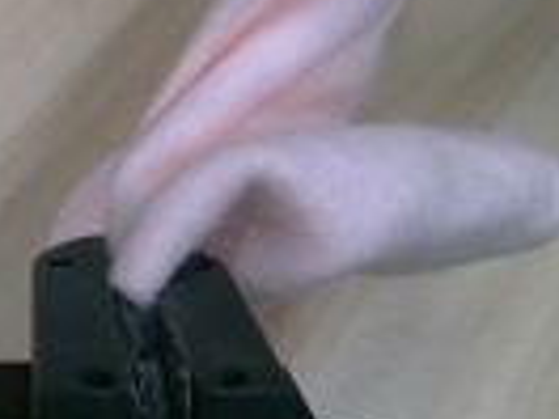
(1) Of the pink fabric at (328, 162) and pixel (328, 315), which has the smaller depth?
Solution: the pink fabric at (328, 162)
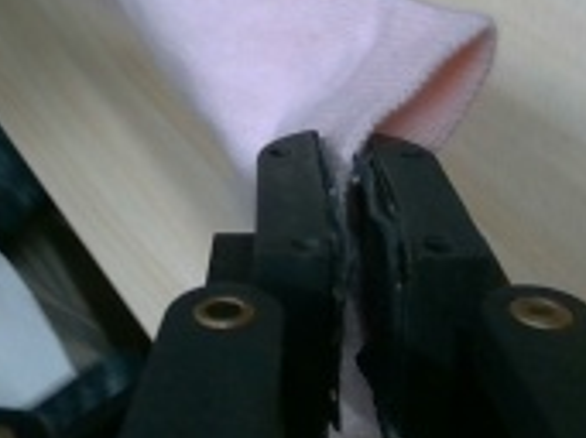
(2) Of the cloth at (272, 32) and pixel (42, 234), which has the smaller depth?
Solution: the cloth at (272, 32)
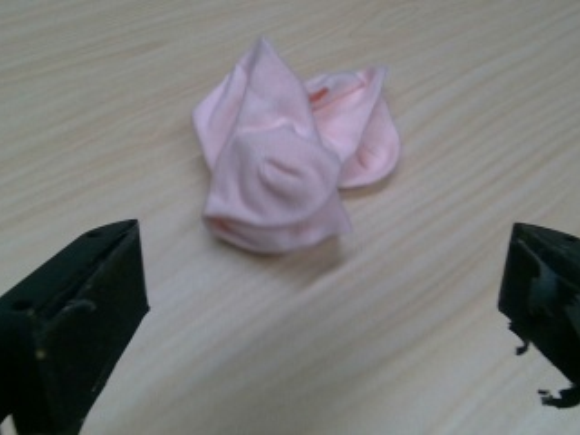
(3) Of pixel (414, 202) and the crumpled pink cloth at (287, 158), which has the smaller depth?
Solution: the crumpled pink cloth at (287, 158)
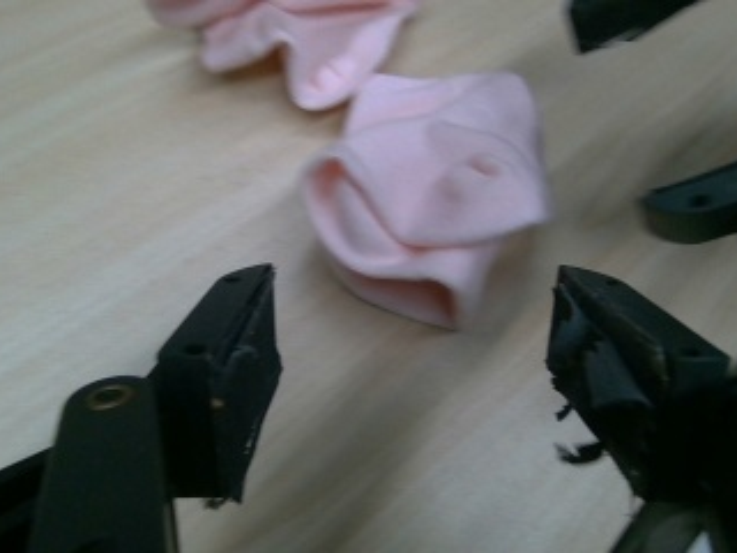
(4) Of pixel (715, 342) and pixel (376, 56), which has the smaller depth?
Solution: pixel (715, 342)
